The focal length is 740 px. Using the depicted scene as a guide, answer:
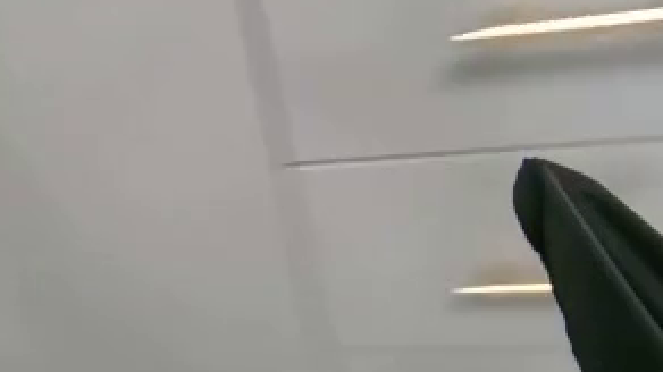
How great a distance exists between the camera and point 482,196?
57.4 centimetres

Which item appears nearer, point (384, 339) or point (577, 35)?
point (577, 35)

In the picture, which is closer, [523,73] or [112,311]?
[523,73]

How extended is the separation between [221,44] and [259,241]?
7.50 inches

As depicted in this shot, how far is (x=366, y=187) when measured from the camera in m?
0.57

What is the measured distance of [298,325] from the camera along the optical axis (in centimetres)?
69.2

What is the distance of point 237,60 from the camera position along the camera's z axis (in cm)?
49.6

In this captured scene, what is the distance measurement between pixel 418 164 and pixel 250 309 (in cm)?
22.5

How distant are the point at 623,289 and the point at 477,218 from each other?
1.605ft

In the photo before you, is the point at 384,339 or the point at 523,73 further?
the point at 384,339

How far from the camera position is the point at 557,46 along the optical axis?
1.623 feet

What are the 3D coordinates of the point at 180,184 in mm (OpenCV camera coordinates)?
(-120, -1, 578)

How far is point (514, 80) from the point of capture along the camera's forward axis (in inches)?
20.09

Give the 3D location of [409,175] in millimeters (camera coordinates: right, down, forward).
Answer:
(54, -7, 563)

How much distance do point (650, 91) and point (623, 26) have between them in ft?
0.18

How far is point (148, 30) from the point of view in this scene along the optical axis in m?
0.48

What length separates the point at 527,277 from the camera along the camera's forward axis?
2.063ft

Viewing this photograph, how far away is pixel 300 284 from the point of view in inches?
25.73

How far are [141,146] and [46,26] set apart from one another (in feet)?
0.38

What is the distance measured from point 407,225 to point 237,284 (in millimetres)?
164

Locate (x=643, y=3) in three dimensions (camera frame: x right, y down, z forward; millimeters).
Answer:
(177, -106, 473)
